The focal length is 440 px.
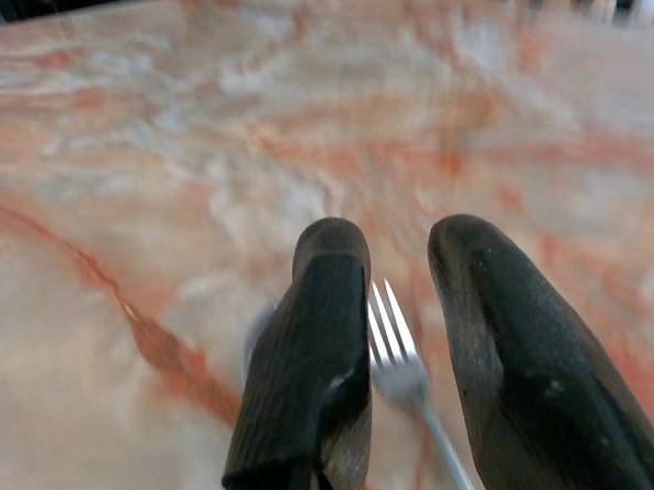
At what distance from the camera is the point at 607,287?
9.21 inches

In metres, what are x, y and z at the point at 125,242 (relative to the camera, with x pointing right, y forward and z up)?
(-0.114, 0.250, 0.002)

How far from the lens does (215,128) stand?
346 mm

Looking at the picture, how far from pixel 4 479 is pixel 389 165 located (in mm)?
261

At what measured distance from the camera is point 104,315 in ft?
0.695

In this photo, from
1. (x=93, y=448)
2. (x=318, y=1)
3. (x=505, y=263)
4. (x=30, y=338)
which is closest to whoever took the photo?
(x=505, y=263)

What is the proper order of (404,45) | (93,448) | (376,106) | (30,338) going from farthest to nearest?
(404,45) → (376,106) → (30,338) → (93,448)

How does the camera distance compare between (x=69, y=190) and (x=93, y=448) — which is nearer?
(x=93, y=448)

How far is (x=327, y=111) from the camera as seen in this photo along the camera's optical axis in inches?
14.61

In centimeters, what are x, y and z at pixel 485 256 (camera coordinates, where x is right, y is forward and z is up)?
(2.8, 7.7, -0.2)

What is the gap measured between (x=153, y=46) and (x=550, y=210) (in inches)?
17.06

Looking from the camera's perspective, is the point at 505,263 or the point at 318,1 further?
the point at 318,1

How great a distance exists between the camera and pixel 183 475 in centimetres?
15.9

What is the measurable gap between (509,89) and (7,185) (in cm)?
42.2

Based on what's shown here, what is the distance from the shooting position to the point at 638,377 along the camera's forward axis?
193mm

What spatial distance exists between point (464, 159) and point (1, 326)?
29.7 centimetres

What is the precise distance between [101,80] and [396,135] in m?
0.282

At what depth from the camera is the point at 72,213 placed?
0.878 ft

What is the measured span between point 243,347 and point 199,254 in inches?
2.68

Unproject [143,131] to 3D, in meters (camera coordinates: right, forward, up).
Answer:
(-0.141, 0.340, 0.087)

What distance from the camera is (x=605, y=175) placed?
1.034 feet

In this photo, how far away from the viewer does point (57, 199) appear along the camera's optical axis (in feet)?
0.909

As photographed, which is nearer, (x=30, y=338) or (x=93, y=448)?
(x=93, y=448)
